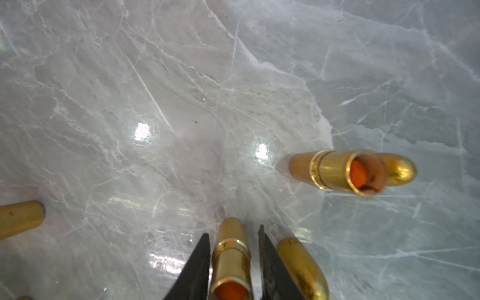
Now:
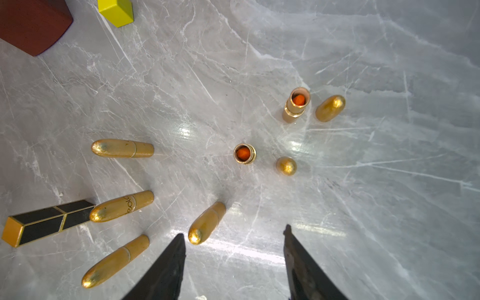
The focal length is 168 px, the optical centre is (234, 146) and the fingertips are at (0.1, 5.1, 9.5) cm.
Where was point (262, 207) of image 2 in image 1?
out of view
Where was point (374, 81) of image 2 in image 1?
[420, 127]
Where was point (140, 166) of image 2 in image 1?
[10, 247]
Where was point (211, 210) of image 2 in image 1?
out of view
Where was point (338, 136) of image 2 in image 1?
[371, 208]
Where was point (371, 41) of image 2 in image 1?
[416, 68]
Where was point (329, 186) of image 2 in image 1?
[358, 289]
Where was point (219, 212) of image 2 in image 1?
out of view
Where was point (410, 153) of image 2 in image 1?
[466, 238]
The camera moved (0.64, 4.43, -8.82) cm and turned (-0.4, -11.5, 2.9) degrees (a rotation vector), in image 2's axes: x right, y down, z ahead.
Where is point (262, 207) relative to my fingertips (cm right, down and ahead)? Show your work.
In image 1: out of view, so can't triangulate
Depth ≈ 19.6 cm
Right of the camera ≈ 3.3 cm
Down from the camera ≈ 6.6 cm
Offset = (right, down, depth) - fingertips = (3.3, 6.6, 19.6) - (0.1, 5.1, 9.5) = (3.2, 1.5, 10.1) cm
Between the fingers? no
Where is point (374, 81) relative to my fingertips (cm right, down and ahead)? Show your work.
In image 1: (420, 127)
Lens distortion: small
With the camera's turn undone = (420, 127) rotated by (0.4, 11.5, -2.9) degrees = (517, 106)
Parallax in x = 517 - 374 = 143 px
Pixels from centre = 517 - 234 = 283 px
Depth = (focal length * move right - pixels from centre * move ahead) / parallax = (168 * 0.64 - 283 * (-8.82)) / 143 = (107.52 - (-2496.06)) / 143 = 2603.58 / 143 = 18.2 cm
Right of the camera ≈ 15.2 cm
Down from the camera ≈ -6.6 cm
Offset = (right, down, depth) - fingertips = (15.2, -6.6, 18.2) - (0.1, 5.1, 9.5) = (15.1, -11.7, 8.7) cm
Between the fingers? no
